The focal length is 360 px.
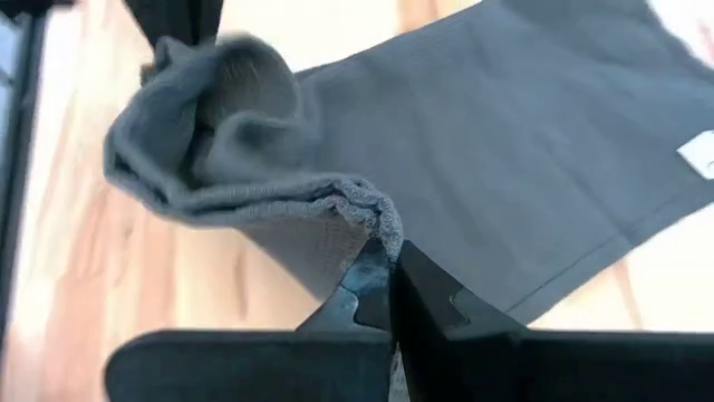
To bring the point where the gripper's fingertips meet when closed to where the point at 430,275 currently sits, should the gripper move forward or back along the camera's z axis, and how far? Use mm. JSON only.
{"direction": "back", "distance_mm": 29}

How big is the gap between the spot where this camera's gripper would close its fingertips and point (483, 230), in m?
0.13

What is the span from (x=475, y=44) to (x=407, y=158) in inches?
4.69

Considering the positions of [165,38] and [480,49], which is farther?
[480,49]

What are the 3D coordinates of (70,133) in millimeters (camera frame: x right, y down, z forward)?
(-201, -47, 252)

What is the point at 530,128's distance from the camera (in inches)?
9.75

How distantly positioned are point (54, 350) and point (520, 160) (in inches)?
12.25

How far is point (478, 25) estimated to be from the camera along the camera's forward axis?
0.954 feet

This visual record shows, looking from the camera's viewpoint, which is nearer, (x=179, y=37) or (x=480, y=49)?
(x=179, y=37)

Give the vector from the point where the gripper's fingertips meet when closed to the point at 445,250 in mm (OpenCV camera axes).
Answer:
(44, 12, 111)

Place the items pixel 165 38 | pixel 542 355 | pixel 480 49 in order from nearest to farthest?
1. pixel 542 355
2. pixel 165 38
3. pixel 480 49

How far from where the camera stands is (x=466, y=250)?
0.718 ft

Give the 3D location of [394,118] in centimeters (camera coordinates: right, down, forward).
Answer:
(2.6, -5.6, 24.9)

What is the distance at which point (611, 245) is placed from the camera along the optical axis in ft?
0.74

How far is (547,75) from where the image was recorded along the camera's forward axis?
269mm

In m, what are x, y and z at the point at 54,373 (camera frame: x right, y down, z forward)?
(-0.176, 0.101, 0.209)

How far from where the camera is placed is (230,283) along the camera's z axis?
9.18 inches

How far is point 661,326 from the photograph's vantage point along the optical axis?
0.829 ft

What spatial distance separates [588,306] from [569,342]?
26.8cm

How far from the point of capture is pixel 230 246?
0.24 m

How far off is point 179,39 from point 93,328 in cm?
18.0

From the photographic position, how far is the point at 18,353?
0.21 meters

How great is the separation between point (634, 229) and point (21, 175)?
0.41 metres

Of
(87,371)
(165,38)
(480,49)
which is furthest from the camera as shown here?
(480,49)

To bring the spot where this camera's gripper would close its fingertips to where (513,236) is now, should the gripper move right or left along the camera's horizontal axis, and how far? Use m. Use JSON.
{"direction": "right", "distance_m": 0.086}

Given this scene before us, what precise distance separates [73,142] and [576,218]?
13.47 inches

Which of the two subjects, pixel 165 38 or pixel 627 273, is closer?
pixel 165 38
